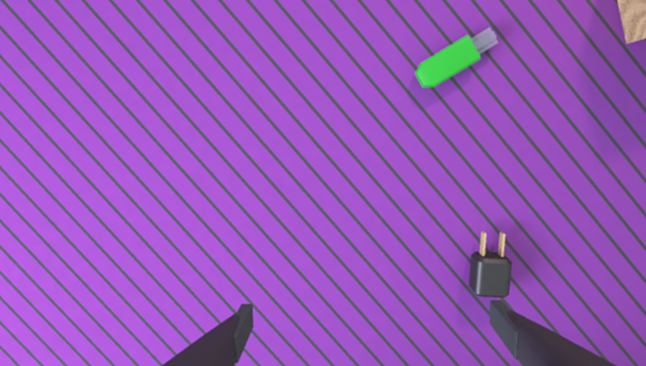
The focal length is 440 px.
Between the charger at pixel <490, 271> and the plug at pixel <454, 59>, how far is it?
142 mm
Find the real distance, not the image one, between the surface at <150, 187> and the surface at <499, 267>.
248 mm
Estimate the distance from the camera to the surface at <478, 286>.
292 mm
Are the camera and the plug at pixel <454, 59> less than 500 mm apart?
yes
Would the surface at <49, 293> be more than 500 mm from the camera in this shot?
no
